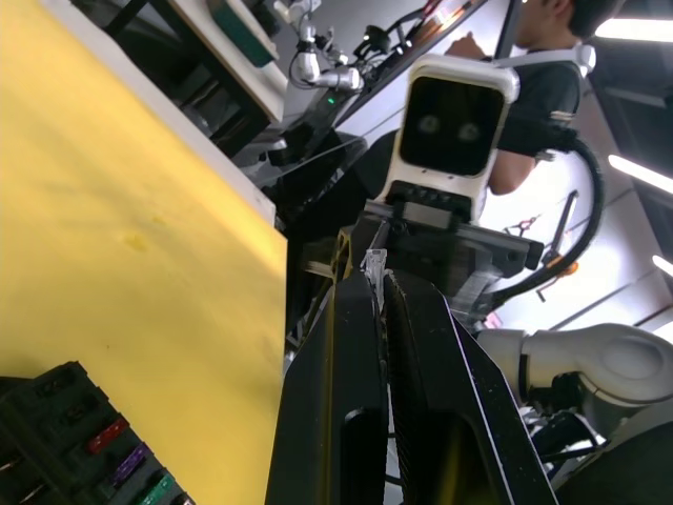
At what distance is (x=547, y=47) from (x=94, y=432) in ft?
3.465

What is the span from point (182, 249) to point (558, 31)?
36.58 inches

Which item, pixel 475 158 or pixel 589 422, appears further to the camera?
pixel 589 422

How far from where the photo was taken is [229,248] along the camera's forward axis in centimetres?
47.1

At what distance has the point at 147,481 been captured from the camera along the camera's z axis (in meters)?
0.180

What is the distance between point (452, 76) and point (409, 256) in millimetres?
78

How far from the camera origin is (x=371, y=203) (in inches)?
7.85

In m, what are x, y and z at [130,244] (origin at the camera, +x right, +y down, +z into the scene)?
(-0.162, -0.006, 0.326)

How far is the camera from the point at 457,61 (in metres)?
0.177

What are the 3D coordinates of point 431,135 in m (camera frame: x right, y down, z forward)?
(0.043, -0.052, 0.186)

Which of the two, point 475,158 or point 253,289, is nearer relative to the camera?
point 475,158

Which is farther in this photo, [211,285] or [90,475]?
[211,285]

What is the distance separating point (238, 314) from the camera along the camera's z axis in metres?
0.393

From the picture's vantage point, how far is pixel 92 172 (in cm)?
34.6

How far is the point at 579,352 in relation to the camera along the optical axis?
32.6 centimetres

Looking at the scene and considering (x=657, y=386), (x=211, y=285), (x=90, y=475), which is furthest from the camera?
(x=211, y=285)

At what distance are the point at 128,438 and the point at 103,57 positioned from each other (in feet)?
1.784

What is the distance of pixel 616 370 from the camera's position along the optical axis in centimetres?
30.5

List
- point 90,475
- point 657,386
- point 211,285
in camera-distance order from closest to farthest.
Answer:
point 90,475
point 657,386
point 211,285

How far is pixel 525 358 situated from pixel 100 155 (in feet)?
1.356

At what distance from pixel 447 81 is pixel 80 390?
21.2 cm

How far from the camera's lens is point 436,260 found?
179 millimetres

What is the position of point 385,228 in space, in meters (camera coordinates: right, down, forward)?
(0.022, -0.010, 0.182)
